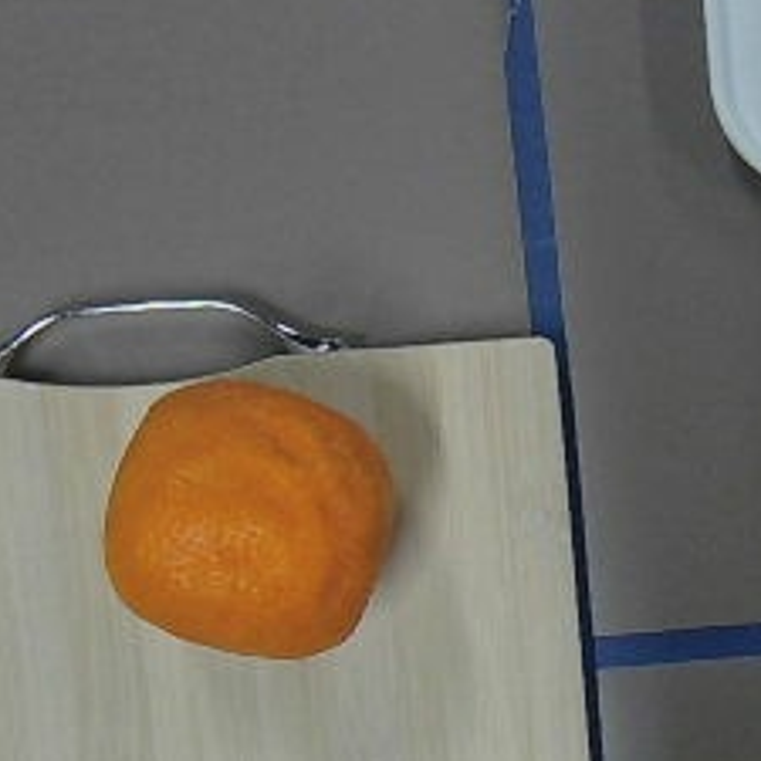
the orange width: 0.070 meters.
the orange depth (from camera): 0.387 meters.
